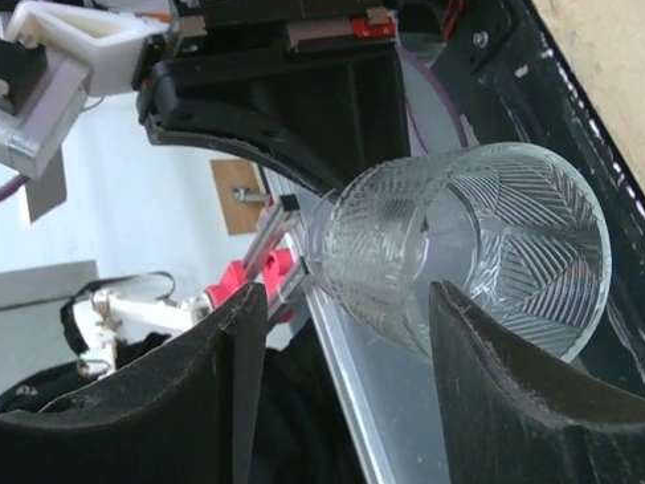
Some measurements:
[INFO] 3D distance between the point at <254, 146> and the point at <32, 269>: 2557 mm.
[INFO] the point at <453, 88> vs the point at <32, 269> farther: The point at <32, 269>.
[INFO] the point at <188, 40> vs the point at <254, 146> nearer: The point at <188, 40>.
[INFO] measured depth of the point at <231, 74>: 214 mm.
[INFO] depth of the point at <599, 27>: 406 mm.
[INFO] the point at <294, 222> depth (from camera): 929 mm.
